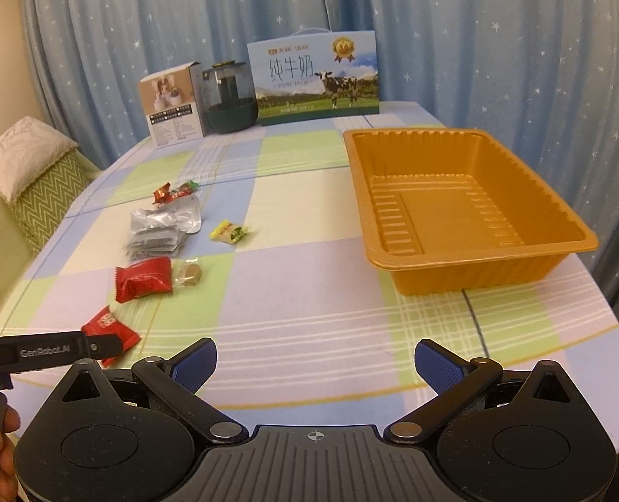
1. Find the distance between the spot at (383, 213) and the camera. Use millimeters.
~349 mm
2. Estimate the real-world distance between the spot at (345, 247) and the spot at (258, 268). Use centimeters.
~9.1 cm
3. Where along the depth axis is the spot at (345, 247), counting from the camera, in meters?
~0.315 m
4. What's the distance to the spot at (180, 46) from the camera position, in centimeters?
~82.1 cm
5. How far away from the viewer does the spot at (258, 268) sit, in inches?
~12.0 in
